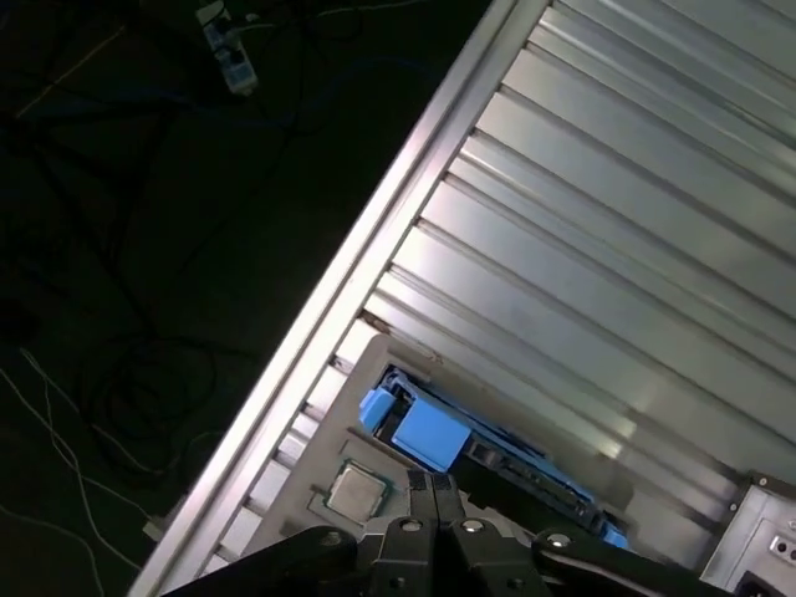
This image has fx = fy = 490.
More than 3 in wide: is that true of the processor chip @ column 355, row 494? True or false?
false

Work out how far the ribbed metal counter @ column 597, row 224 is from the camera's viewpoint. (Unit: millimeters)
approximately 363 mm

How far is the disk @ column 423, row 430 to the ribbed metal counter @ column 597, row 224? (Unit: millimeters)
approximately 241 mm

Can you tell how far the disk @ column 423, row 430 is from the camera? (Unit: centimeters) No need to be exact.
approximately 20 cm

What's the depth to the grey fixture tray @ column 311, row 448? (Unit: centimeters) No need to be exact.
approximately 35 cm

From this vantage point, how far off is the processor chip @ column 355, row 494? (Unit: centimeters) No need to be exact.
approximately 33 cm

